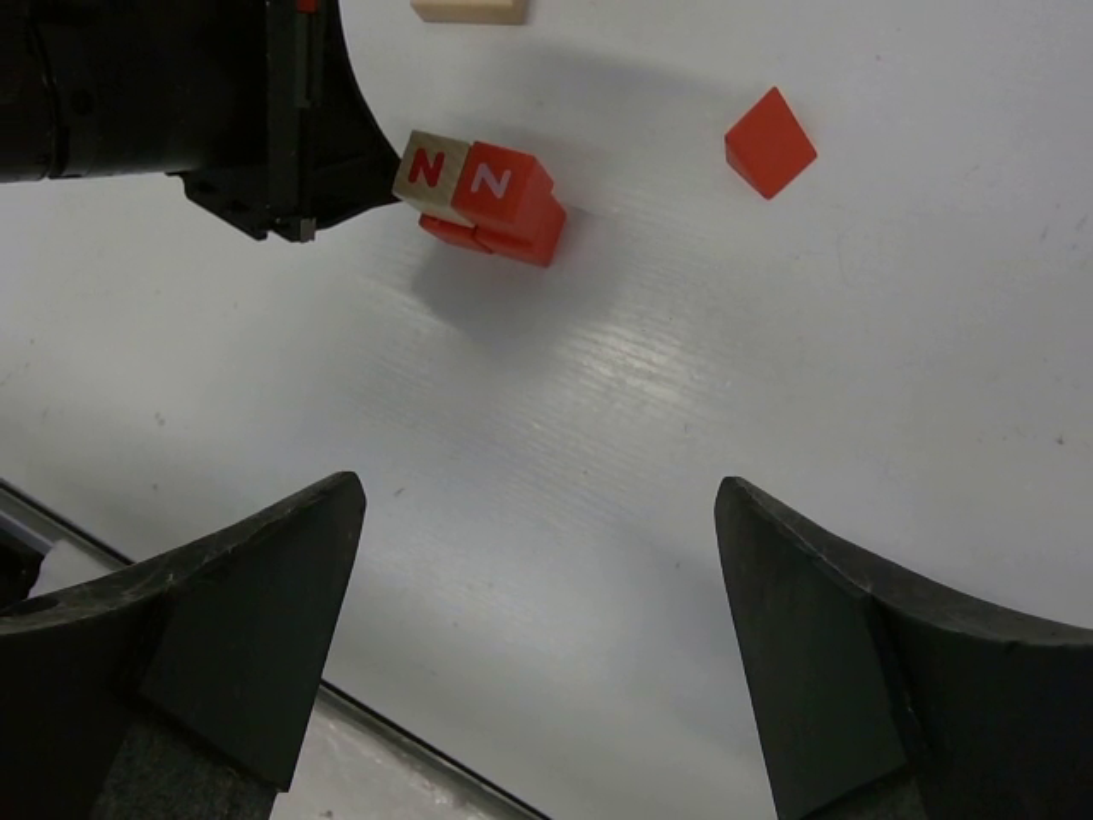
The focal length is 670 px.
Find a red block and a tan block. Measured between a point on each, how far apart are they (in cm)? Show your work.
Red block: at (769, 149), depth ≈ 29.2 cm
Tan block: at (431, 169), depth ≈ 28.5 cm
Gap across the image ≈ 14.7 cm
Depth gap = 29.2 - 28.5 = 0.7 cm
Total distance = sqrt(gap across the image^2 + depth gap^2) = sqrt(14.7^2 + 0.7^2) = 14.7 cm
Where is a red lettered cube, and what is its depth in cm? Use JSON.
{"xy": [537, 251], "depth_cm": 31.0}
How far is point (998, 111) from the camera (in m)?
0.279
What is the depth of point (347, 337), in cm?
36.0
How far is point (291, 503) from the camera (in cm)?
12.1
